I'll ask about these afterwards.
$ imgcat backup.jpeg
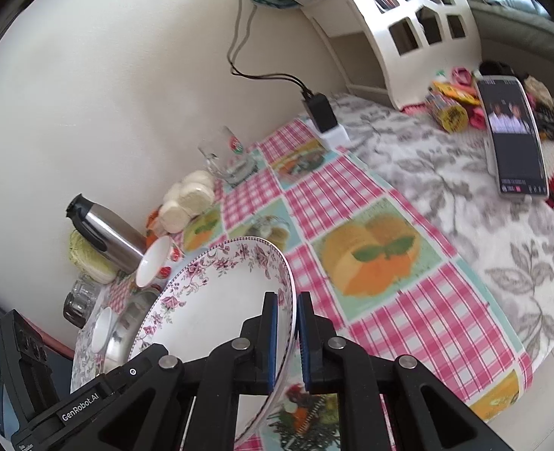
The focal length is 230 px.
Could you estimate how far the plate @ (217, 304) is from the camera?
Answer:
18.8 cm
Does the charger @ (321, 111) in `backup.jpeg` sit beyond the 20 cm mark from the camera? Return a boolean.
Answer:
true
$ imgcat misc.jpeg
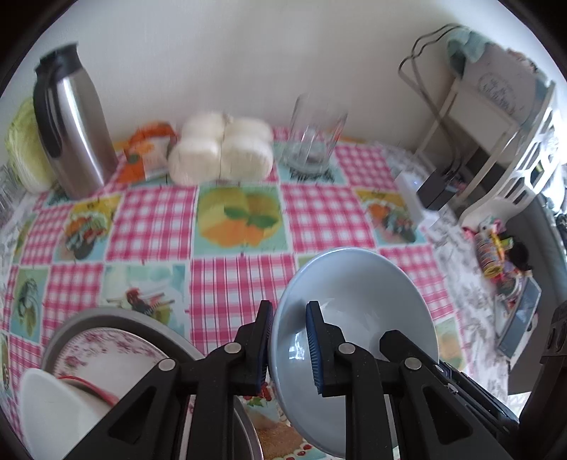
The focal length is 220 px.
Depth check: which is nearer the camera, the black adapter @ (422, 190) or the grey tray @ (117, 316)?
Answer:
the grey tray
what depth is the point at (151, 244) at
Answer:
23.1 cm
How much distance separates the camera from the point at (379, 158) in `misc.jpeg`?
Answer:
41.2 cm
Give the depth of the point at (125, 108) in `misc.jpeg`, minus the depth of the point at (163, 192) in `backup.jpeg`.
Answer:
-38.9 cm
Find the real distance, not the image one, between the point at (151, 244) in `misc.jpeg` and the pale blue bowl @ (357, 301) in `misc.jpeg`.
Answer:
23.8 cm
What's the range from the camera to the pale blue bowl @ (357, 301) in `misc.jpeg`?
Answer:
13.8 cm
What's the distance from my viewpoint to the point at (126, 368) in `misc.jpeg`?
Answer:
13.3 cm
